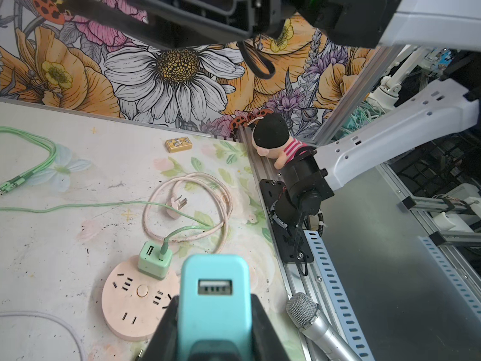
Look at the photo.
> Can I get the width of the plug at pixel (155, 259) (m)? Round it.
0.04 m
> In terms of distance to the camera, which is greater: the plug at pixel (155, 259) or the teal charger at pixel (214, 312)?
The plug
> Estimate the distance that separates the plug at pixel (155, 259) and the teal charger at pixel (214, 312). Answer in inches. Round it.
9 in
